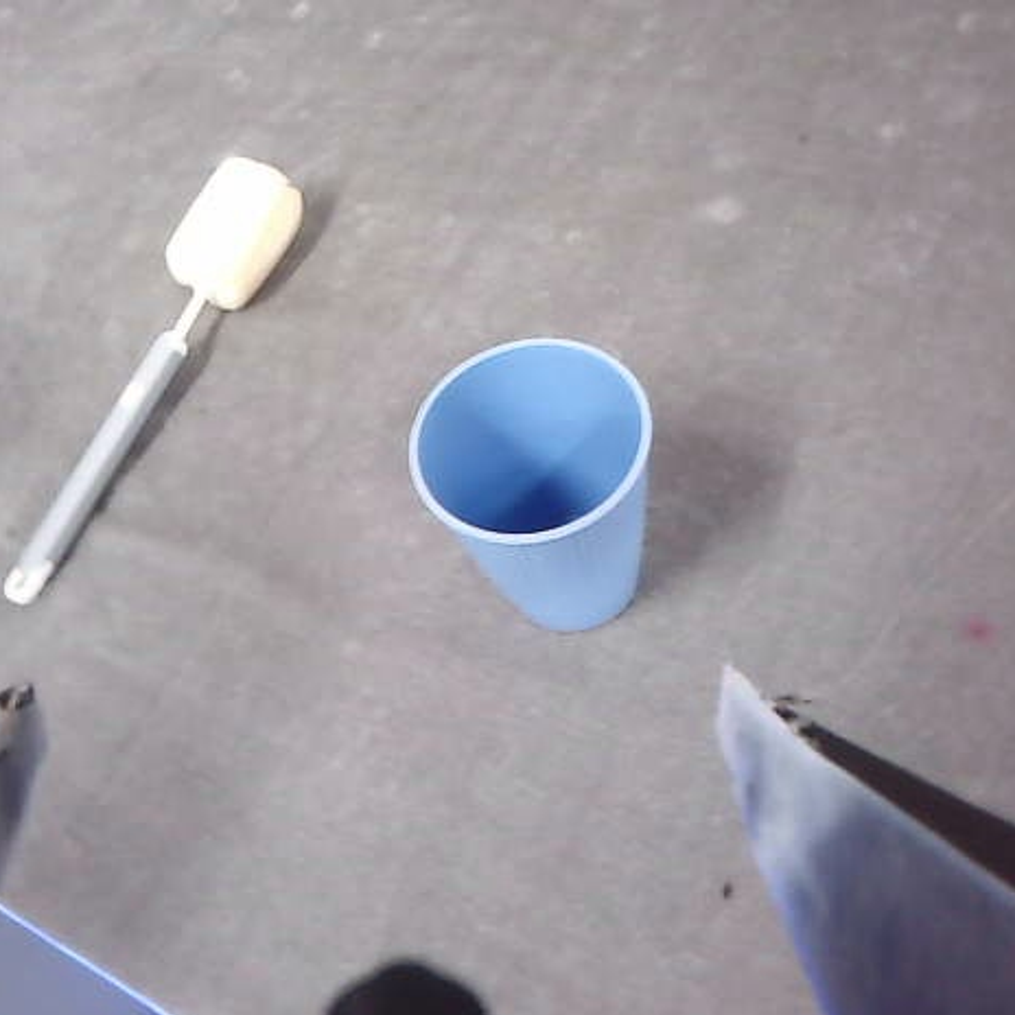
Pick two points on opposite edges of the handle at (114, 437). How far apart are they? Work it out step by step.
Real span ≈ 16.6 cm
Edge pixels: (15, 600), (177, 335)
Apparent span = √((177 - 15)² + (600 - 335)²) = 311 px
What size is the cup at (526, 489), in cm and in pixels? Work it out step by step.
Real span ≈ 10.3 cm
Edge pixels: (518, 605), (538, 339)
Apparent span = √((538 - 518)² + (605 - 339)²) = 267 px
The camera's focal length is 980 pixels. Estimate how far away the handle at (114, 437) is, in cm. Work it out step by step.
Depth = focal length · real span / apparent span = 980 · 16.6 / 311 = 52.3 cm
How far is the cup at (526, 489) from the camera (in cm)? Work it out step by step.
Depth = focal length · real span / apparent span = 980 · 10.3 / 267 = 37.8 cm
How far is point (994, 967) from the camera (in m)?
0.085
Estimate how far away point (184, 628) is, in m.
0.466
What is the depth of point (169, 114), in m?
0.667
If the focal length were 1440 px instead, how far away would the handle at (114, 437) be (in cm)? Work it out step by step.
Depth = focal length · real span / apparent span = 1440 · 16.6 / 311 = 76.9 cm
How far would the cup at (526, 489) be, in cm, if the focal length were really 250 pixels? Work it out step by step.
Depth = focal length · real span / apparent span = 250 · 10.3 / 267 = 9.6 cm
